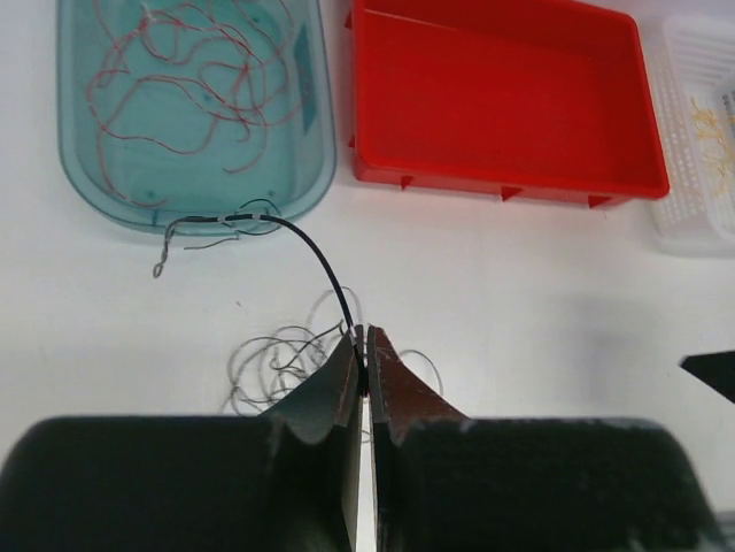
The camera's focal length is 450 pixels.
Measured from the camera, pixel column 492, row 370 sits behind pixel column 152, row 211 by 14.4 centimetres.
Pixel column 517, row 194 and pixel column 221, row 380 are 44.2 centimetres apart.
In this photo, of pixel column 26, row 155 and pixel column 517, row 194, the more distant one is pixel column 517, row 194.
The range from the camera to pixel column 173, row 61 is 52.9 centimetres.
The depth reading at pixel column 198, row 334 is 47.6 centimetres.
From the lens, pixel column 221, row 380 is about 47.2 centimetres away.
